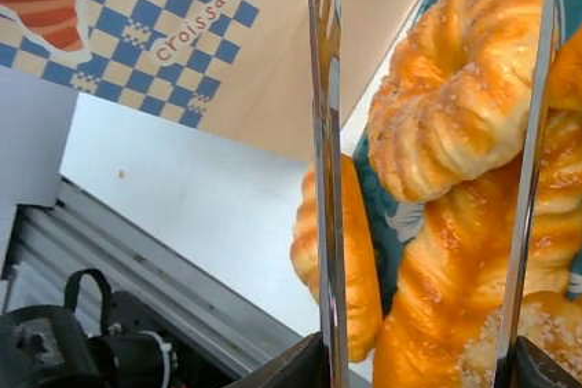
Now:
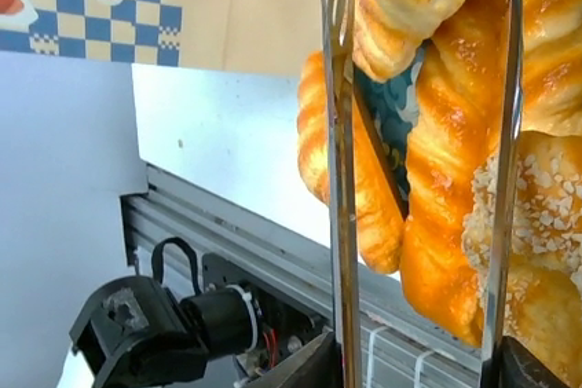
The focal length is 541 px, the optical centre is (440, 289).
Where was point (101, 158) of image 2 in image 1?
[9, 161]
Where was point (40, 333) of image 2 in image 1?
out of view
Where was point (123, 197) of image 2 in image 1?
[20, 206]
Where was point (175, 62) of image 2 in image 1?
[194, 124]
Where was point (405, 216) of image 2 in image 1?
[385, 316]
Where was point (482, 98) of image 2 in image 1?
[481, 236]
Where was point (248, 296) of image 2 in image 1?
[167, 347]
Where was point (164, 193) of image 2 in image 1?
[74, 213]
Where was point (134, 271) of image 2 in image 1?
[5, 286]
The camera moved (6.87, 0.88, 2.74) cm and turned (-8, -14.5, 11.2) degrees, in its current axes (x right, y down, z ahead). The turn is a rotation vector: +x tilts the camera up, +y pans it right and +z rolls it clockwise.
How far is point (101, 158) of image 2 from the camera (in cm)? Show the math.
Same point in image 1: (9, 161)
Lens distortion: too large to triangulate
Estimated depth ≈ 65.0 cm
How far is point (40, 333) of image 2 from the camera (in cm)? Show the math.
Same point in image 1: out of view, so can't triangulate
Estimated depth ≈ 66.1 cm
